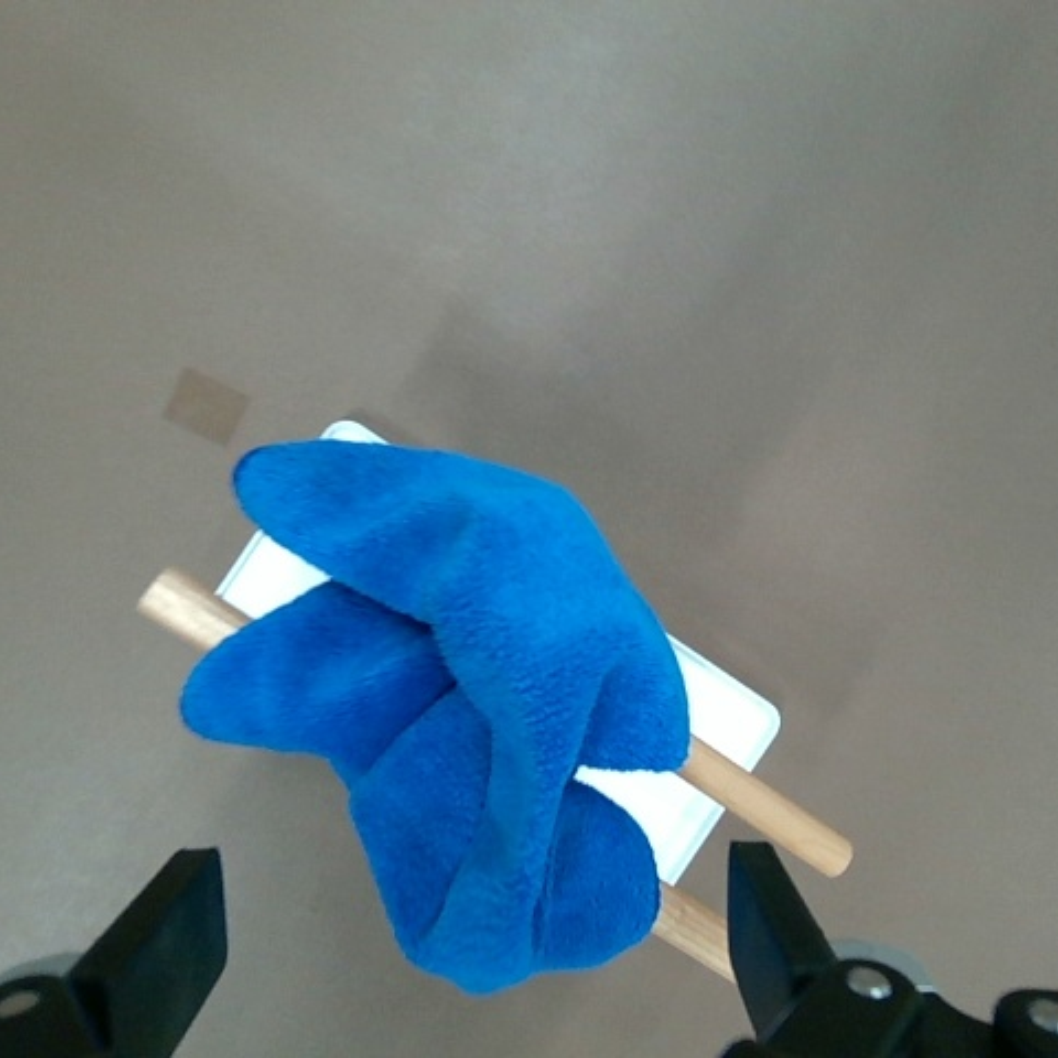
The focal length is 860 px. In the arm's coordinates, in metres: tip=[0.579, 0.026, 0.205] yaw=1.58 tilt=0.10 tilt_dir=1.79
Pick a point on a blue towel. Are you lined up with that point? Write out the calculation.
Blue towel: at (479, 651)
Spot straight below the gripper: (473, 769)
Gap right in the picture ≈ 0.002 m
Gap up in the picture ≈ 0.035 m
Picture right, in the arm's axes = (cos(yaw), sin(yaw)) = (cos(1.58), sin(1.58)) = (-0.009, 1.000)
Picture up, in the arm's axes = (-sin(yaw), cos(yaw)) = (-1.000, -0.009)
Move = gap right · picture right + gap up · picture up = 0.002 · (-0.009, 1.000) + 0.035 · (-1.000, -0.009) = (-0.035, 0.002) m
Goal = tip + move = (0.579, 0.026) + (-0.035, 0.002) = (0.544, 0.028) m
Distance to move = √((-0.035)² + 0.002²) = 0.035 m
Lined up (within 0.02 m)? 0.035 ≥ 0.02, so no
